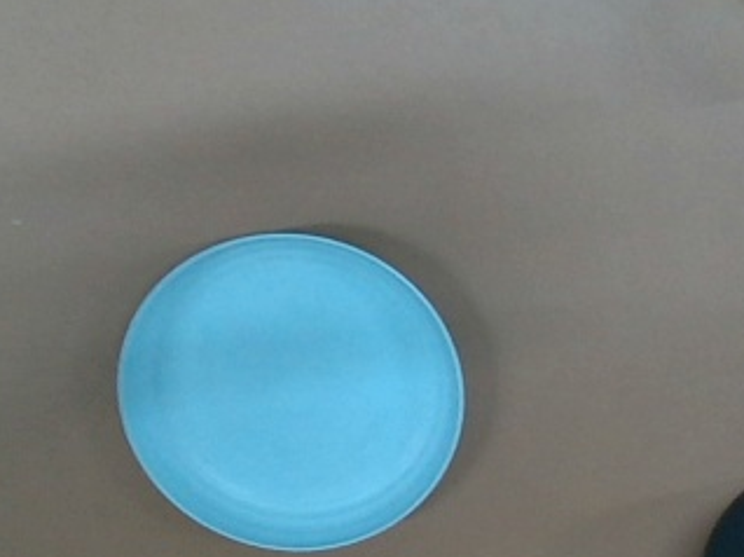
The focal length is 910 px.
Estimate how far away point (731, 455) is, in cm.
54.9
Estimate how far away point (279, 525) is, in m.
0.566
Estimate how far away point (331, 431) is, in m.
0.551
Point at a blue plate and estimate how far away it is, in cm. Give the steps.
Location: (288, 382)
Endpoints: (118, 392), (462, 392)
Span in the image = 462 - 118 = 344 px
True span ≈ 20.3 cm
Depth = focal length * true span / span in the image = 910 * 20.3 / 344 = 53.7 cm
